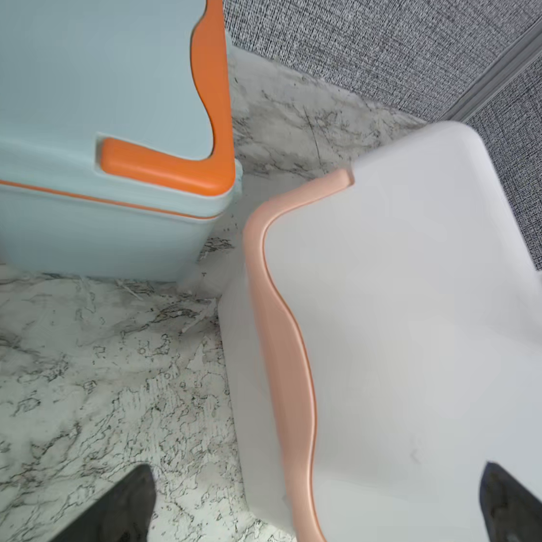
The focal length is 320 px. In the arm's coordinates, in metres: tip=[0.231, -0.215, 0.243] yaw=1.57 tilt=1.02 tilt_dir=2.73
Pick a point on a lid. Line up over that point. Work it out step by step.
Lid: at (423, 377)
Where the gripper would land: (162, 463)
Error right in the picture ~ 0.073 m
Error up in the picture ~ 0.037 m
Picture right, in the arm's axes = (cos(yaw), sin(yaw)) = (cos(1.57), sin(1.57)) = (0.001, 1.000)
Picture up, in the arm's axes = (-sin(yaw), cos(yaw)) = (-1.000, 0.001)
Move = error right * picture right + error up * picture up = 0.073 * (0.001, 1.000) + 0.037 * (-1.000, 0.001) = (-0.037, 0.073) m
Target = tip + move = (0.231, -0.215) + (-0.037, 0.073) = (0.194, -0.142) m
Length of the move = sqrt((-0.037)**2 + 0.073**2) = 0.082 m
Lined up to begin with (within 0.02 m)? 0.082 >= 0.02, so no
